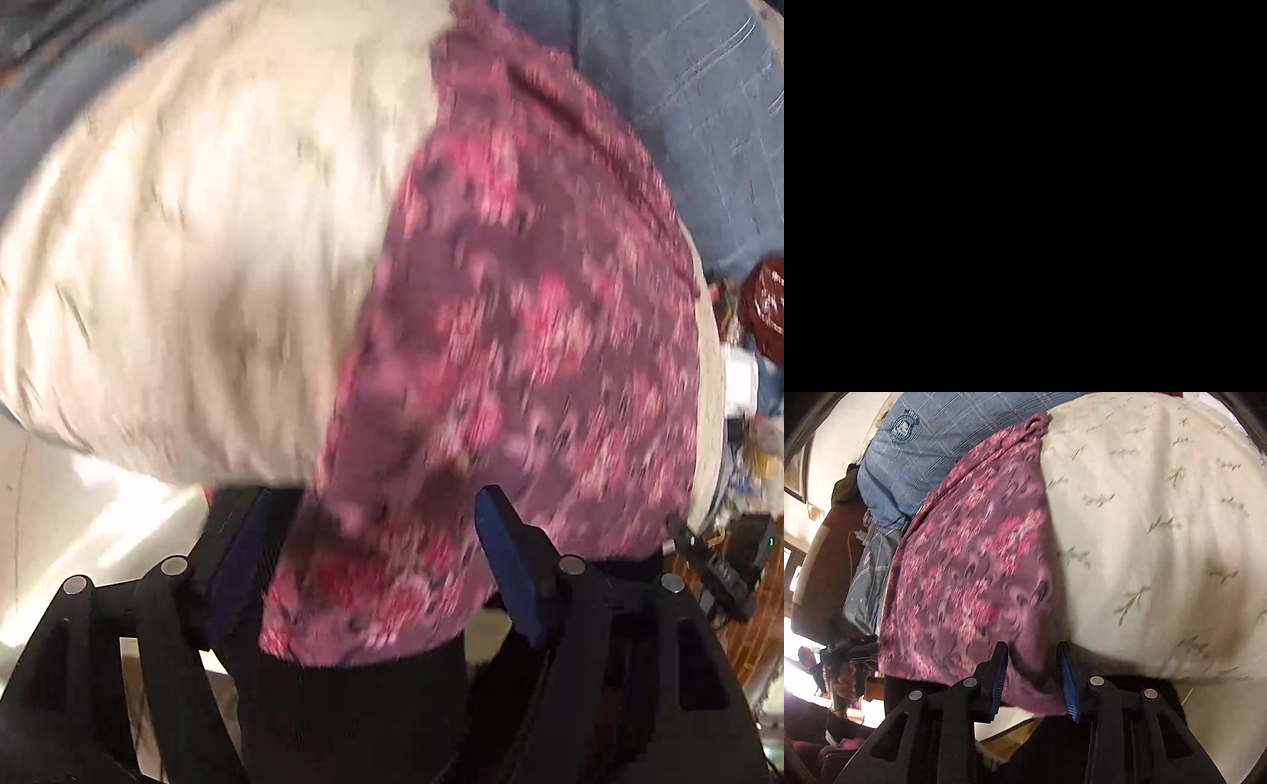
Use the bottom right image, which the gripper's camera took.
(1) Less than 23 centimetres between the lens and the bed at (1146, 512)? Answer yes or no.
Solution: yes
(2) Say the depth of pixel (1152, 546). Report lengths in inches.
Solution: 3.7 inches
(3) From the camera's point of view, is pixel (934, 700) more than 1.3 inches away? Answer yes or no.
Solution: yes
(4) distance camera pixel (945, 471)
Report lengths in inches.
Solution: 17.0 inches
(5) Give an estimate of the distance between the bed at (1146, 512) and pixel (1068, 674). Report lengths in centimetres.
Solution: 11.9 centimetres
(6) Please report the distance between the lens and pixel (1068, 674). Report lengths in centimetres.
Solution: 8.7 centimetres
